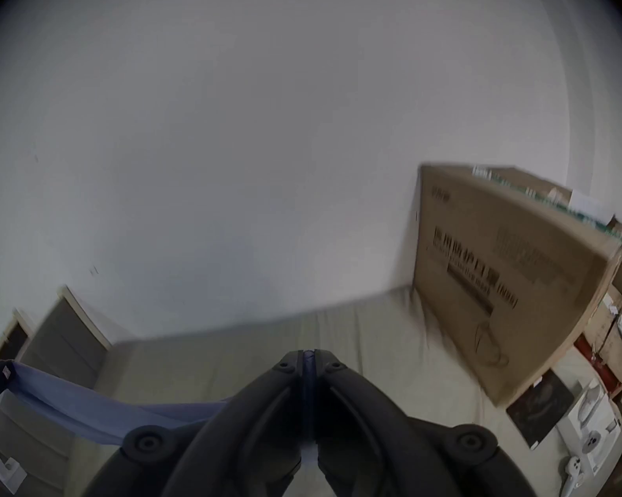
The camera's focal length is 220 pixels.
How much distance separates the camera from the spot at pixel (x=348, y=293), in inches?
32.5 in or so.

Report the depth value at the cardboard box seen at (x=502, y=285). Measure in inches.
Depth: 15.1 in.

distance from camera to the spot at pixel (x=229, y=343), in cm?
69.6 cm.

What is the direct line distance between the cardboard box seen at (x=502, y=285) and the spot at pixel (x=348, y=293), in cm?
Somewhere around 54.0 cm.

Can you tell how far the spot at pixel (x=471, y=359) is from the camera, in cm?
About 48.7 cm.

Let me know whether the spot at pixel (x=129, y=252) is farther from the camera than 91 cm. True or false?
false

